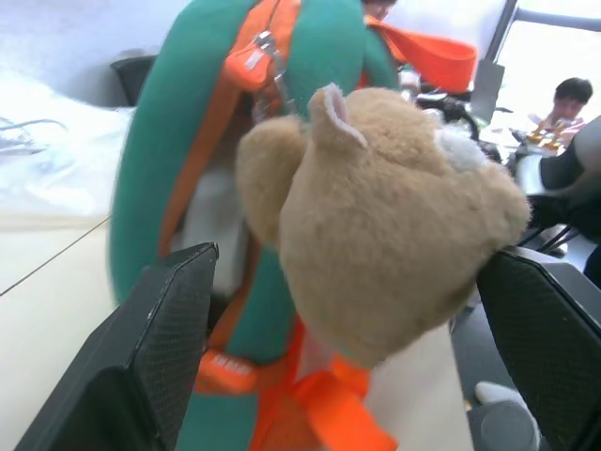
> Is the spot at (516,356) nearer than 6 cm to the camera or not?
no
